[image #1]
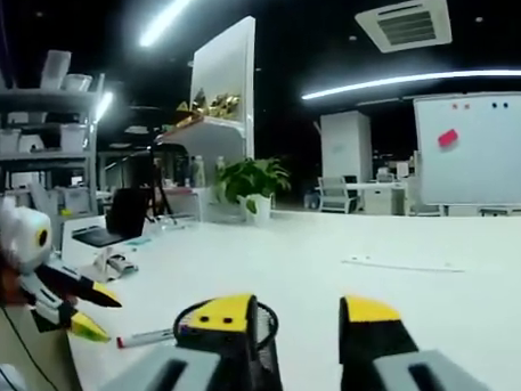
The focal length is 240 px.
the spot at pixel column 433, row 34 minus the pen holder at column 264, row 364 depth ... 1.50m
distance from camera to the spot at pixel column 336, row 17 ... 2.04m
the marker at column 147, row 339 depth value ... 0.26m
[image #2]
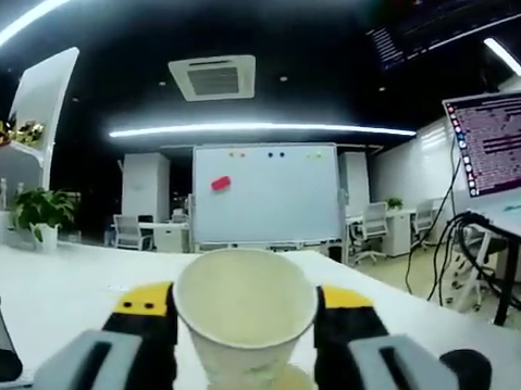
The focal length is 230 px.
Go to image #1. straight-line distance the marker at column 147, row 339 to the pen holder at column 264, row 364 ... 0.20m
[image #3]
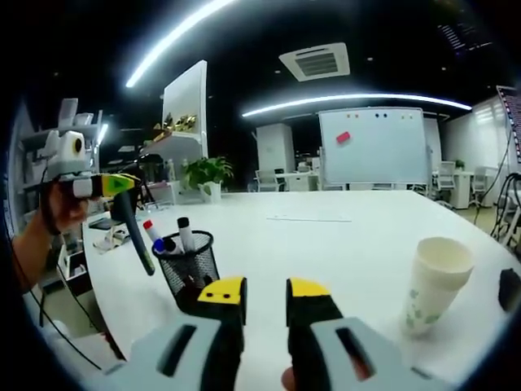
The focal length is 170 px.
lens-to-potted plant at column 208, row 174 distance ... 1.01m
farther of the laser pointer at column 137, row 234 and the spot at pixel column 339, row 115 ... the spot at pixel column 339, row 115
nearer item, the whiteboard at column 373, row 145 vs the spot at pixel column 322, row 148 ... the whiteboard at column 373, row 145
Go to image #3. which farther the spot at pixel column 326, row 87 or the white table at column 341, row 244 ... the spot at pixel column 326, row 87
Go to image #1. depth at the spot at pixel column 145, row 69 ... 3.18m
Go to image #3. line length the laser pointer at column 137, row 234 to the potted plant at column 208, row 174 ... 0.86m
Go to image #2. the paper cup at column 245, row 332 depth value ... 0.11m
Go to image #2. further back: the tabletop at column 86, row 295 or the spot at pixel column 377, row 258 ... the spot at pixel column 377, row 258
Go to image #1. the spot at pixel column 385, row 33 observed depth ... 1.89m
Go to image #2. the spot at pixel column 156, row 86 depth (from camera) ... 2.63m
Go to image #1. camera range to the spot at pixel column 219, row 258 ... 0.65m
